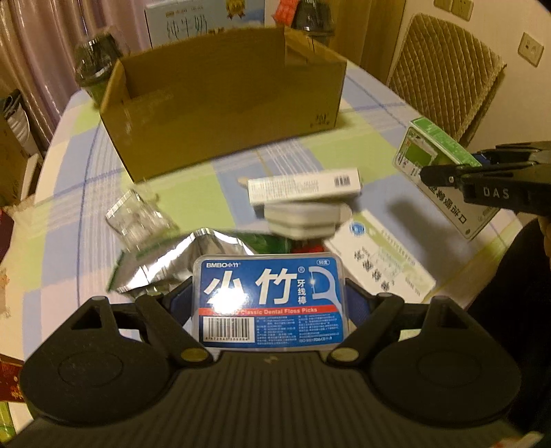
which of the open cardboard box seen at <224, 107> and the crinkled foil pouch seen at <165, 258> does the camera see from farther away

the open cardboard box

which of the checked tabletop seen at <62, 221> and the floss pick case seen at <269, 302> does the camera see from farther away

the checked tabletop

which of the rounded grey-white case seen at <303, 219> and the white barcoded carton seen at <305, 186> does the camera see from farther away

the white barcoded carton

which of the spot at pixel <451, 115> and the flat white medicine box seen at <382, 255> does the camera see from farther away

the spot at pixel <451, 115>

which of the spot at pixel <209, 60> and the spot at pixel <181, 135> does the camera see from farther away

the spot at pixel <209, 60>

which of the spot at pixel <299, 231> and the spot at pixel <87, 242> does the camera see from farther away

the spot at pixel <87, 242>

